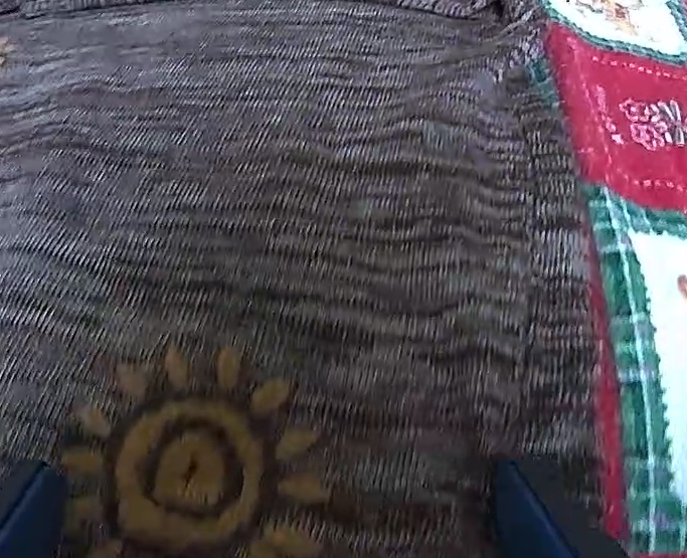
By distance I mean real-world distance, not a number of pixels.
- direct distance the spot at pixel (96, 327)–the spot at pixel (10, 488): 5.1 centimetres
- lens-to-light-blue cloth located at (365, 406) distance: Can't see any light-blue cloth
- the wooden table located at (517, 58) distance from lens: Wooden table not visible
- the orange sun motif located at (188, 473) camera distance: 11.4 centimetres
